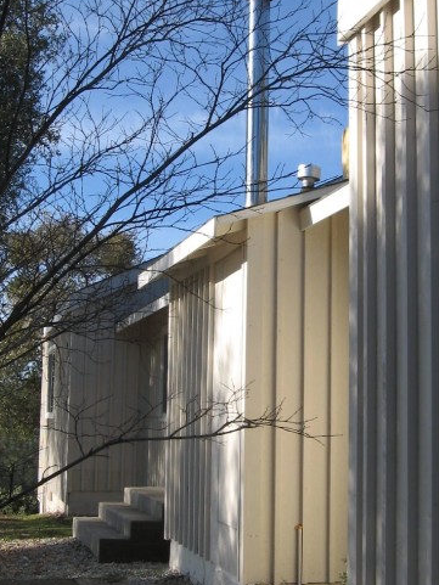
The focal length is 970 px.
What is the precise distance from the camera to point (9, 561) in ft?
35.0

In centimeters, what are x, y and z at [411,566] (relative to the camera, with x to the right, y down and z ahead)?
(78, 111, 396)

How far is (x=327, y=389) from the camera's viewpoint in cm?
727

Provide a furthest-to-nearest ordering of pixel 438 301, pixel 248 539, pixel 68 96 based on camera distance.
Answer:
pixel 248 539 > pixel 438 301 > pixel 68 96

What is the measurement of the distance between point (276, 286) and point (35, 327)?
4.28 meters

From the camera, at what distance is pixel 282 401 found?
22.9ft

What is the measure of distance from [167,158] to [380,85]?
66.5 inches

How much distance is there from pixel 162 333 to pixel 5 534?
3.35 metres

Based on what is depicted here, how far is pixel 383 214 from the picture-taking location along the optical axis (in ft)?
14.4

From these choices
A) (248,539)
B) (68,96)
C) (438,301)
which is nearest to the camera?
(68,96)

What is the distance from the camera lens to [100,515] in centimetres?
1259

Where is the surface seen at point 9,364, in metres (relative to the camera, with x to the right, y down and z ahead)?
(-0.70, 0.24, 3.23)

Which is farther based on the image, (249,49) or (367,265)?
(367,265)

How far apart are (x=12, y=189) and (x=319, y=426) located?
325 centimetres

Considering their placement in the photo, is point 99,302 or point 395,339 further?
point 395,339

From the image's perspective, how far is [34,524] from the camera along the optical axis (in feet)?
46.8

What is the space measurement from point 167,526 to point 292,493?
2.94 meters

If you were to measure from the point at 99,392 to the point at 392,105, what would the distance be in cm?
1078

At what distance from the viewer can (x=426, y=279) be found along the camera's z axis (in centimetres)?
395

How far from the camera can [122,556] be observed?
10.3 metres

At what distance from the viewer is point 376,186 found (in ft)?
14.9

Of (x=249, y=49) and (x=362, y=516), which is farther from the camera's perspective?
(x=362, y=516)

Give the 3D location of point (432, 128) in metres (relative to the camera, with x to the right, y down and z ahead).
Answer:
(0.87, -0.67, 3.95)
